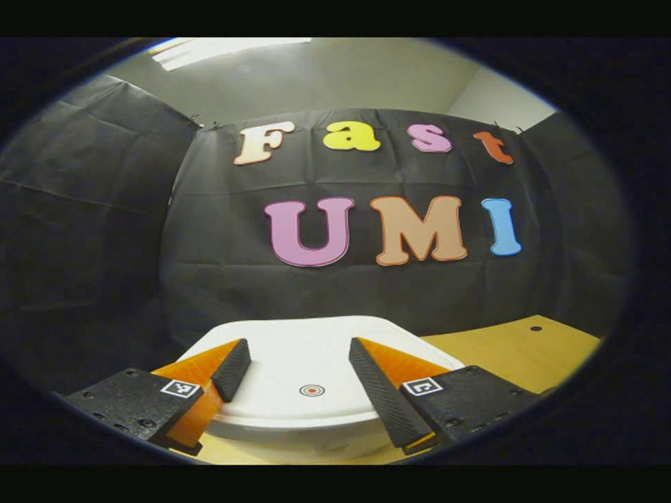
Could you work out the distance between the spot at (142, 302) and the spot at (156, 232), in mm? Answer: 345
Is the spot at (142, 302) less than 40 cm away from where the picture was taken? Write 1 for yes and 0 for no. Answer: 0
